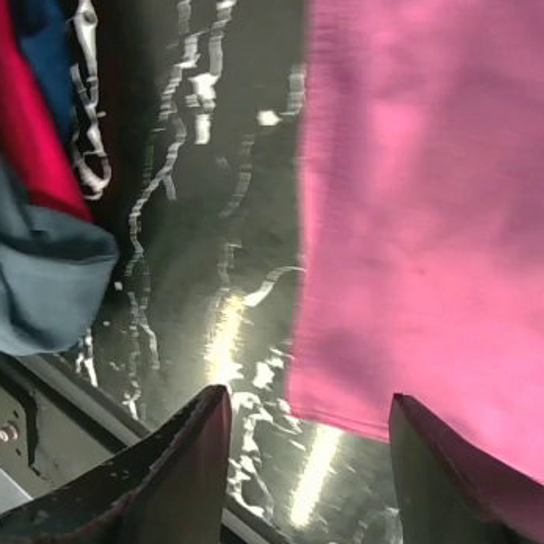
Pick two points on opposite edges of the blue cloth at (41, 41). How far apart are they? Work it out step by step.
Actual span: about 1.9 cm
Edge pixels: (18, 47), (64, 36)
Span in the image = sqrt((64 - 18)^2 + (47 - 36)^2) = 47 px
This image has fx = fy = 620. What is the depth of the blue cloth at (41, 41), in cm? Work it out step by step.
Depth = focal length * actual span / span in the image = 620 * 1.9 / 47 = 25.1 cm
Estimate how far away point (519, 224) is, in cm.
18.0
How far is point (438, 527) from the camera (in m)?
0.073
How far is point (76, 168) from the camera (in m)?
0.290
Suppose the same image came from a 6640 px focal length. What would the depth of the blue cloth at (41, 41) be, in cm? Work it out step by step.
Depth = focal length * actual span / span in the image = 6640 * 1.9 / 47 = 268.4 cm
